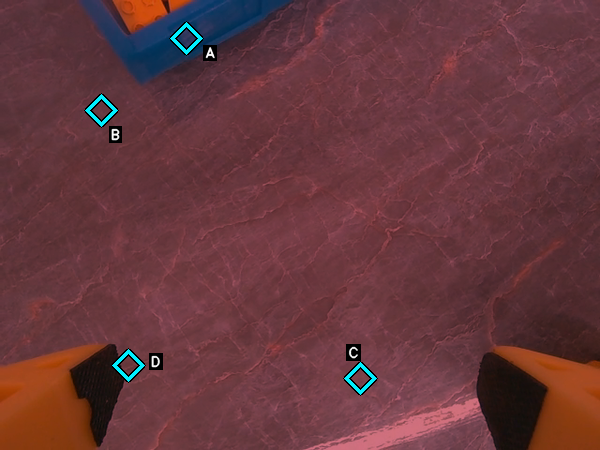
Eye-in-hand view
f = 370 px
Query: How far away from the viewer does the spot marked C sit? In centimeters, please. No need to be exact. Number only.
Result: 27
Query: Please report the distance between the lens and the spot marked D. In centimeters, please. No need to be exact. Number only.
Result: 27
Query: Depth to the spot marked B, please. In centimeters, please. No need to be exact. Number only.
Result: 30
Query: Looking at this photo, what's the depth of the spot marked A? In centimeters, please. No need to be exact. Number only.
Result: 26
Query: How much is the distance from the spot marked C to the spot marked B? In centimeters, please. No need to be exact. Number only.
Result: 29
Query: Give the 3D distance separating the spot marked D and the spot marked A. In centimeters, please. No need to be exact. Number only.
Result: 24
